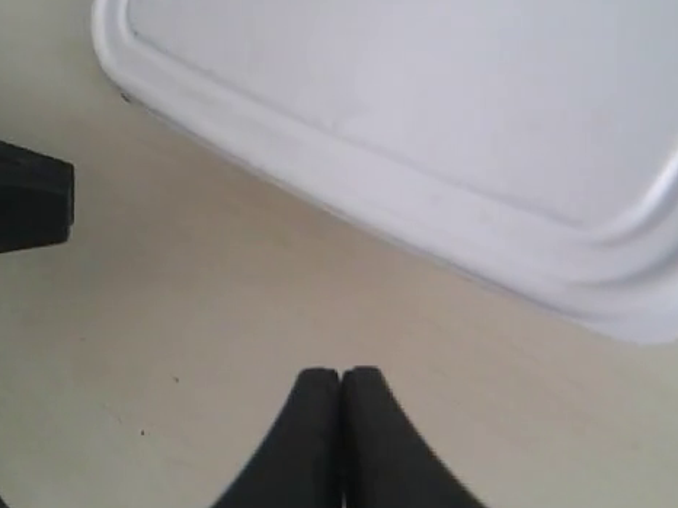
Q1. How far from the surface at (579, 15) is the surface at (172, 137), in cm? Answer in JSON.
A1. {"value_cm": 18.9}

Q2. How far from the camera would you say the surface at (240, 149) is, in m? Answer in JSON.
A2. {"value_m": 0.180}

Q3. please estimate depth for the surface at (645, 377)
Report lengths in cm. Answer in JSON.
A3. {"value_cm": 17.5}

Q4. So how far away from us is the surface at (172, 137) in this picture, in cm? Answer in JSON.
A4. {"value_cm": 28.7}

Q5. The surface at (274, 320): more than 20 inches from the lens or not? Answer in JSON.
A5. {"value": false}

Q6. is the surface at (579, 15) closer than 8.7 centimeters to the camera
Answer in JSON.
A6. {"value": false}

